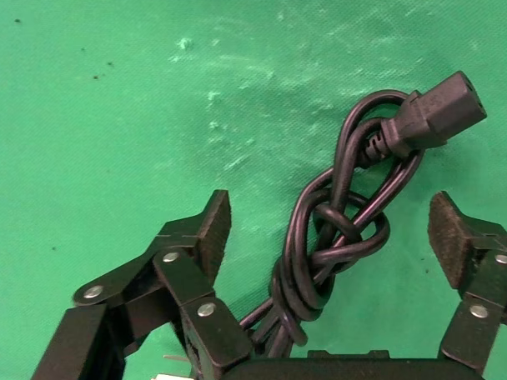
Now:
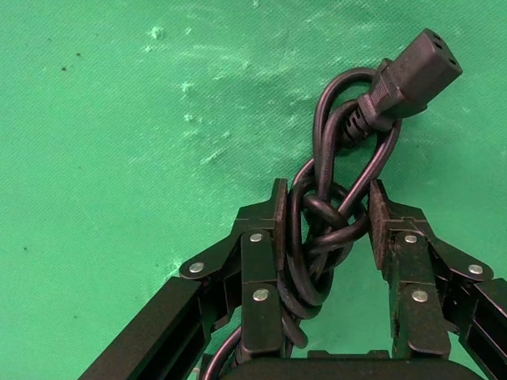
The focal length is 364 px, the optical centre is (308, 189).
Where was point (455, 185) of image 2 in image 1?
[471, 191]
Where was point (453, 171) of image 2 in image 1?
[469, 178]
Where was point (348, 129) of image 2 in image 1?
moved
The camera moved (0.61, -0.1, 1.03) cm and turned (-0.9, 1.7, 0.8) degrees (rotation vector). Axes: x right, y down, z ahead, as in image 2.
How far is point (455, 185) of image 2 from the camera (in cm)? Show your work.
Same point in image 1: (471, 191)
Lens distortion: small
Without the rotation = (471, 191) rotated by (0.9, -1.7, -0.8) degrees = (458, 183)
Parallax in x = 458 - 455 = 3 px, too small to triangulate
Depth: about 17.8 cm
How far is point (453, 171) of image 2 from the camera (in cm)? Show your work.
Same point in image 1: (469, 178)
Lens distortion: small
Without the rotation = (469, 178) rotated by (0.9, -1.7, -0.8) degrees = (456, 170)
Parallax in x = 456 - 453 = 3 px, too small to triangulate
Depth: about 17.7 cm
